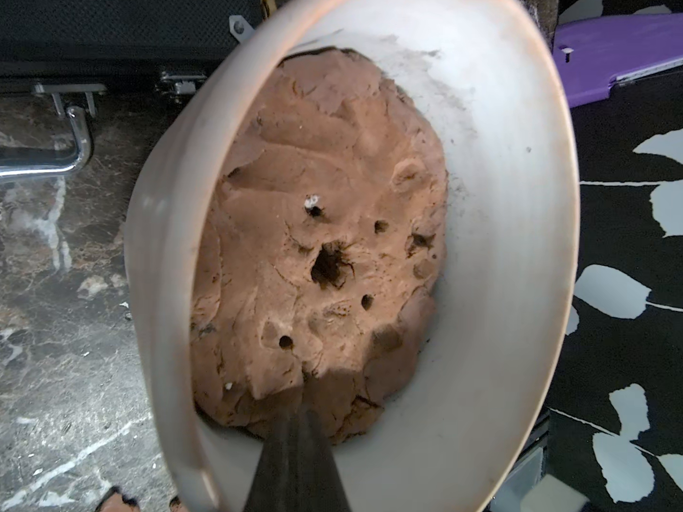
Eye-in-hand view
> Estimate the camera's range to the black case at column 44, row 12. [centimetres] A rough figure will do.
11 cm.
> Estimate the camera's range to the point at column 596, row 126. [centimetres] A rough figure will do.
57 cm.
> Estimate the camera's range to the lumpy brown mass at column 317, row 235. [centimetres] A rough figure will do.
12 cm.
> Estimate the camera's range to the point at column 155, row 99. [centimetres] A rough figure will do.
19 cm.
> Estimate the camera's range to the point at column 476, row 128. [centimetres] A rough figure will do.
14 cm.
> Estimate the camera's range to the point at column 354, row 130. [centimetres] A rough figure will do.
12 cm.
